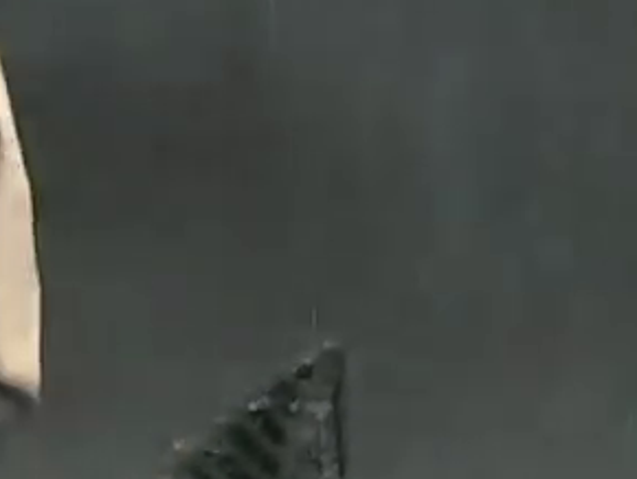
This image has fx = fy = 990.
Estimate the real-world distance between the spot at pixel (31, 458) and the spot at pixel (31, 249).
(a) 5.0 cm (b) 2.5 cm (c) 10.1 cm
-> (a)
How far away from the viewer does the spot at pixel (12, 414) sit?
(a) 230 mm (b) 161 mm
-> (a)
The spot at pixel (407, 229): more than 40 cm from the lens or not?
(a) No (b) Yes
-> (a)
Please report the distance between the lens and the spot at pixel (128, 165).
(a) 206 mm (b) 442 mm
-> (a)
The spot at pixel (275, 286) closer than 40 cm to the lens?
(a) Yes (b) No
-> (a)
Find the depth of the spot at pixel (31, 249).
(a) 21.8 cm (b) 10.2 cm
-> (a)
